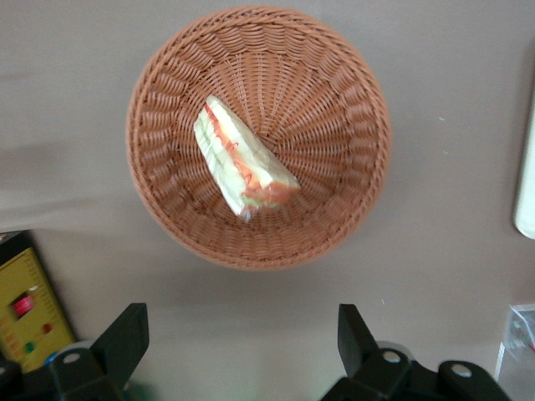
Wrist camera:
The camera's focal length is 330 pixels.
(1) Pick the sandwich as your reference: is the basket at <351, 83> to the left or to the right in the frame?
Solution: right
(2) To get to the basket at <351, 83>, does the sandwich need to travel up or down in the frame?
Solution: up
